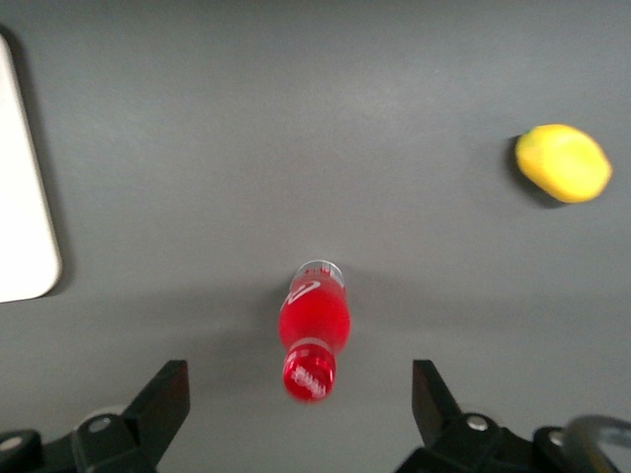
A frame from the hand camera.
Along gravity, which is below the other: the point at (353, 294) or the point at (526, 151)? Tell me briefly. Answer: It's the point at (353, 294).
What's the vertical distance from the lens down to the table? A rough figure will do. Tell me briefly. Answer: The camera is at 36 cm.
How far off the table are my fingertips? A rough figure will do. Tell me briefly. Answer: I'd estimate 21 cm.
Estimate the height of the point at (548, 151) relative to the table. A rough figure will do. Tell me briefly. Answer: It's 3 cm up.
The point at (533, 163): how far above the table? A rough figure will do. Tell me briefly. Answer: Its height is 3 cm.
